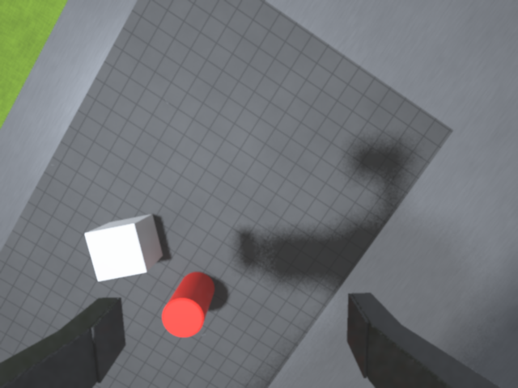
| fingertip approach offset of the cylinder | 9.8 cm. |
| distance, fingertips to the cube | 14.7 cm. |
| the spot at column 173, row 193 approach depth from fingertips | 15.3 cm. |
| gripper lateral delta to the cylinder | 4.2 cm left. |
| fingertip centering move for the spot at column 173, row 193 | 6.6 cm left; 2.5 cm up. |
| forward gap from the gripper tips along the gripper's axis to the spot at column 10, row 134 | 15.6 cm. |
